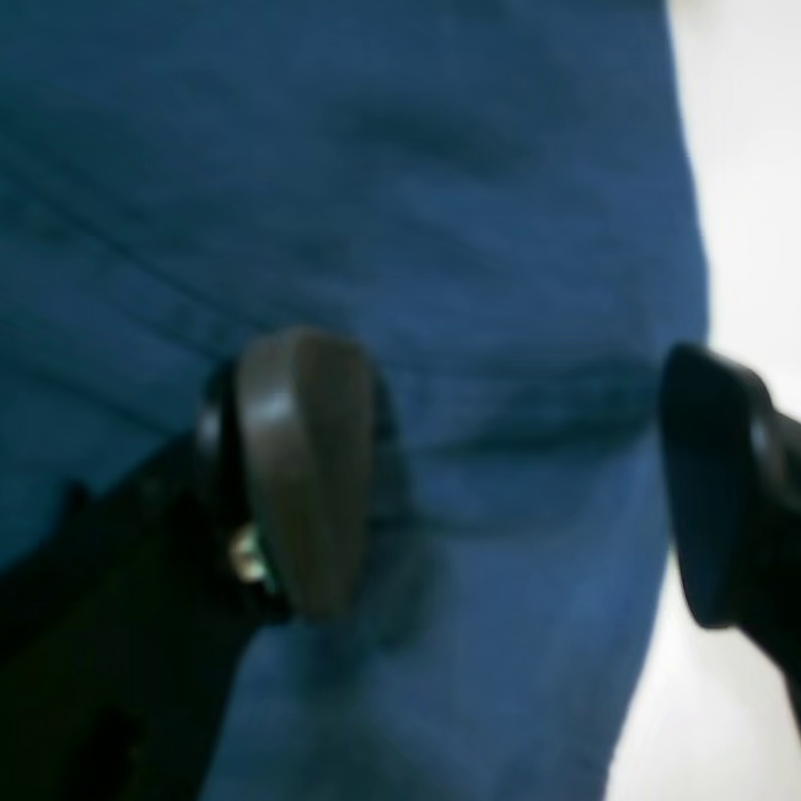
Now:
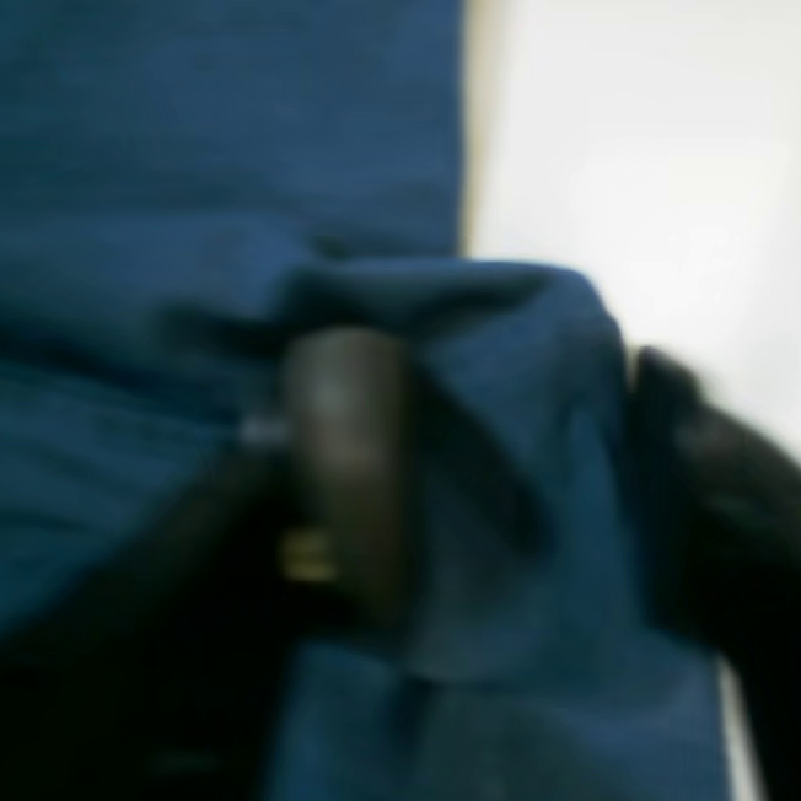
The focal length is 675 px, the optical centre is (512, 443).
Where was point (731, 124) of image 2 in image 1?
[787, 367]
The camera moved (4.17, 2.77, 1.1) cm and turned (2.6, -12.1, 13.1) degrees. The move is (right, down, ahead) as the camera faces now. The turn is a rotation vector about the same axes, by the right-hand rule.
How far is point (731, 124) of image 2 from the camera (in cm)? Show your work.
Match in image 1: (787, 367)
Lens distortion: small
Corrected for the turn = (787, 367) rotated by (-2.6, 12.1, -13.1) degrees = (943, 306)
Shift in x = 943 − 731 = 212 px
Pixels from centre = 943 − 512 = 431 px
Depth = (focal length × move right − pixels from centre × move ahead) ÷ shift = (675 × 4.17 − 431 × 1.1) ÷ 212 = (2814.75 − 474.1) ÷ 212 = 2340.65 ÷ 212 = 11.0 cm
